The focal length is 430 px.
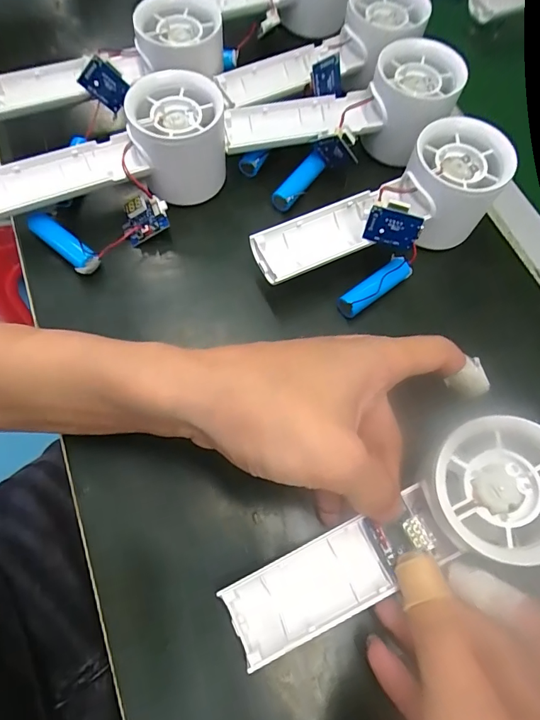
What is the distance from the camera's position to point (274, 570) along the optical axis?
0.661 feet

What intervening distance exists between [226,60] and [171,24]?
0.169 ft

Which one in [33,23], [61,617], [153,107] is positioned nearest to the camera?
[153,107]

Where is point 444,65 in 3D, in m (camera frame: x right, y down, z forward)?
(0.116, -0.197, 0.290)

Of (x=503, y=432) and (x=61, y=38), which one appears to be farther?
(x=61, y=38)

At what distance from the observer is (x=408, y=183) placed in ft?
0.89

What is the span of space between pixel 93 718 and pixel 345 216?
380 millimetres

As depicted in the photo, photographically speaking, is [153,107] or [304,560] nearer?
[304,560]

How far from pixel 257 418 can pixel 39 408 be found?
101mm

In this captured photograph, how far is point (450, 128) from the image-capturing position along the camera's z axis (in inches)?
10.39

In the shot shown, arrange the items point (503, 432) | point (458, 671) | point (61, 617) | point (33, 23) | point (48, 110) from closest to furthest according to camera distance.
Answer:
point (458, 671)
point (503, 432)
point (48, 110)
point (61, 617)
point (33, 23)

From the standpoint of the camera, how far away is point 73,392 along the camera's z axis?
172 millimetres

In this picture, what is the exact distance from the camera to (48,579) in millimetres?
345

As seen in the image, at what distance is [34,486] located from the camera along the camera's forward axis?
39.3 centimetres

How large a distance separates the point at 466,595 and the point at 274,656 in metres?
0.08

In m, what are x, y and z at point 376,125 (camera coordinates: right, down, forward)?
(0.071, -0.158, 0.293)

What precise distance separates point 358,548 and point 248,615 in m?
0.06

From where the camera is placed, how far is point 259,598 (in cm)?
20.0

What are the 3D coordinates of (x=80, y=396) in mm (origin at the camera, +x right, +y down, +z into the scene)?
(-75, 15, 172)

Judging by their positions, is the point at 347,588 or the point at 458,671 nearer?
the point at 458,671

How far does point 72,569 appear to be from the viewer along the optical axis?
1.153ft

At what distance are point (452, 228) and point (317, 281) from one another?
9.1 cm

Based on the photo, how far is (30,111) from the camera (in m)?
0.29
